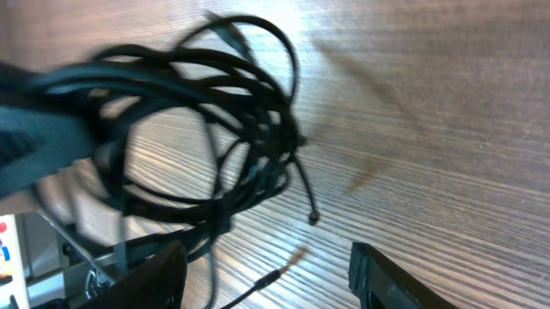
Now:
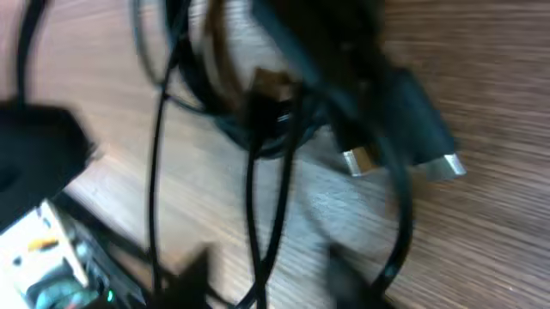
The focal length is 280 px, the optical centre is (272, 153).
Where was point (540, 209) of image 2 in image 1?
[471, 161]
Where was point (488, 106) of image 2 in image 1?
[447, 112]
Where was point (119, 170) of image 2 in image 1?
[171, 170]
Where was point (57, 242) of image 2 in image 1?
[11, 277]
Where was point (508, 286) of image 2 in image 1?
[461, 207]
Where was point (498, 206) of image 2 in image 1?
[454, 162]
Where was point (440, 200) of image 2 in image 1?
[426, 162]
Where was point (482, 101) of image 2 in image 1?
[445, 110]
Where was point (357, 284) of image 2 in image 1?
on the gripper
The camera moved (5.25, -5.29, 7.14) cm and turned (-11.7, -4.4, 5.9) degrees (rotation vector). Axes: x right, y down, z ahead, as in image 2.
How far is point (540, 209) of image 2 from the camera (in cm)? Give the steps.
In image 1: (471, 161)
Lens distortion: small
Corrected for the turn = (471, 161) rotated by (11.7, 4.4, -5.9) degrees = (507, 78)
Shift in y = 78 - 209 = -131 px
Pixels from centre = 78 - 153 = -75 px
Depth = (focal length * move down - pixels from centre * move ahead) / shift = (280 * (-5.29) - (-75) * 7.14) / (-131) = (-1481.2 - (-535.5)) / (-131) = -945.7 / (-131) = 7.2 cm
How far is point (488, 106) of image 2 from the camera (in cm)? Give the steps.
In image 1: (447, 112)
Lens distortion: small
Corrected for the turn = (447, 112) rotated by (11.7, 4.4, -5.9) degrees = (482, 25)
Shift in y = 25 - 106 = -81 px
Pixels from centre = 25 - 153 = -128 px
Depth = (focal length * move down - pixels from centre * move ahead) / shift = (280 * (-5.29) - (-128) * 7.14) / (-81) = (-1481.2 - (-913.92)) / (-81) = -567.28 / (-81) = 7.0 cm
